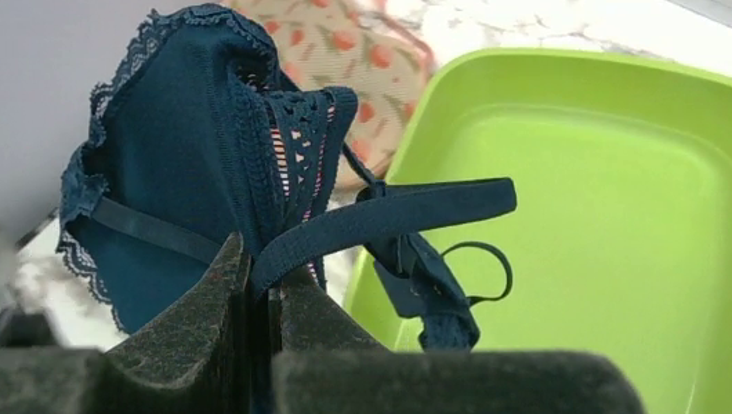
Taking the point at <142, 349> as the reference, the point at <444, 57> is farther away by 574 mm.
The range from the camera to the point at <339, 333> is 86 mm.
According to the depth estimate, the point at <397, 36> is 646 mm from the camera.
